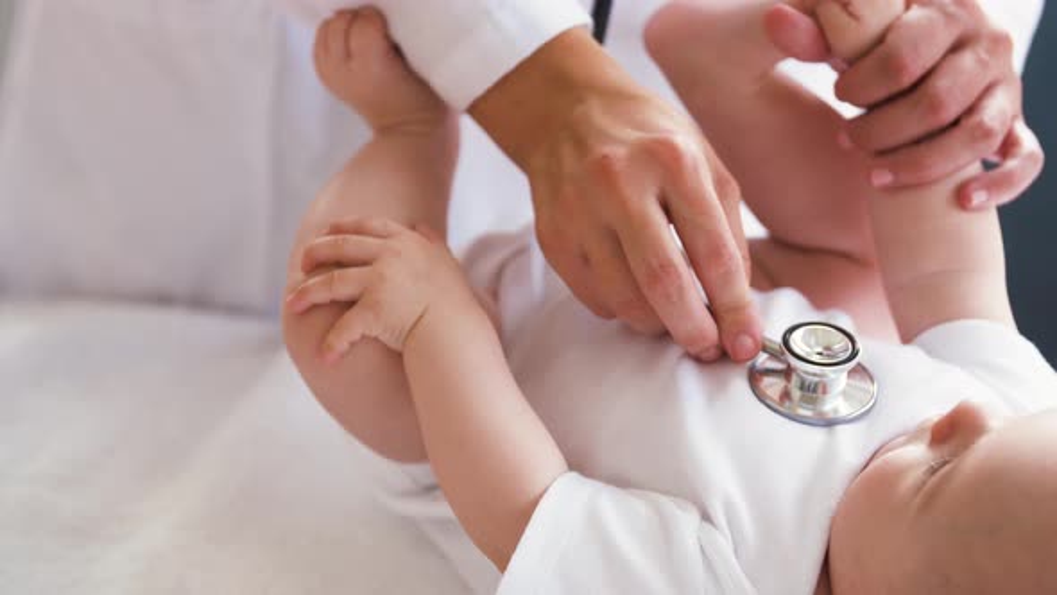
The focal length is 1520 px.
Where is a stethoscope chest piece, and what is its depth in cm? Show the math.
Position in the image: (814, 375)
Endpoints: (753, 362), (876, 391)
Apparent size = √((876 − 753)² + (391 − 362)²) = 126 px
Physical size ≈ 4.5 cm
Distance from the camera = focal length × physical size ÷ apparent size = 1520 × 4.5 ÷ 126 = 54.3 cm
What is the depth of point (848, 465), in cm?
52.6
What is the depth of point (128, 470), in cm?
60.3
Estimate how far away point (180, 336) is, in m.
0.68
